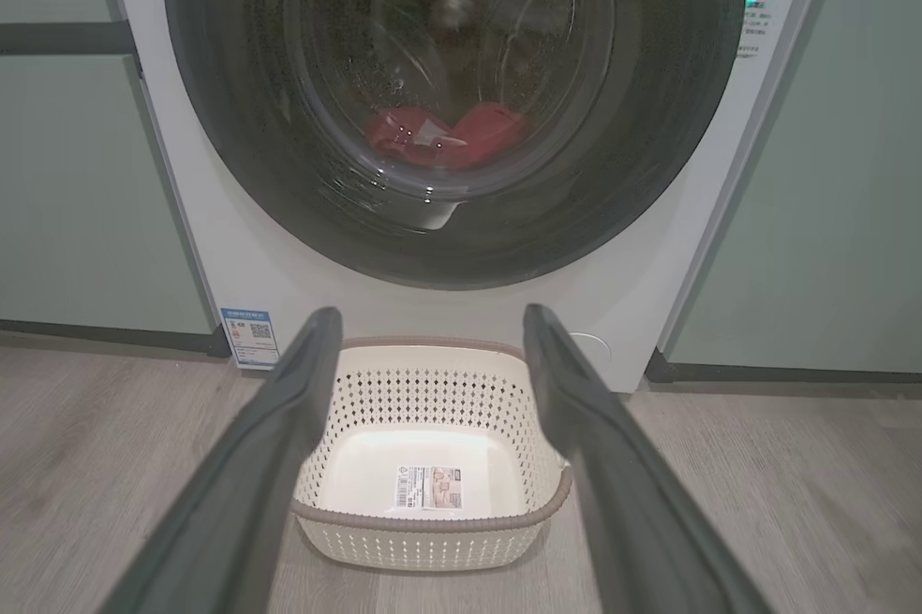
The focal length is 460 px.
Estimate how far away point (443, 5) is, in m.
0.467
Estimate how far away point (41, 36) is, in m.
0.470
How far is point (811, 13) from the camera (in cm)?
41.5
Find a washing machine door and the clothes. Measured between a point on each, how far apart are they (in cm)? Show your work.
Washing machine door: at (654, 183), depth ≈ 46.4 cm
Clothes: at (447, 135), depth ≈ 58.7 cm
Difference in the image plane ≈ 22.9 cm
Depth difference = 58.7 - 46.4 = 12.3 cm
Distance = sqrt(difference in the image plane^2 + depth difference^2) = sqrt(22.9^2 + 12.3^2) = 26.0 cm
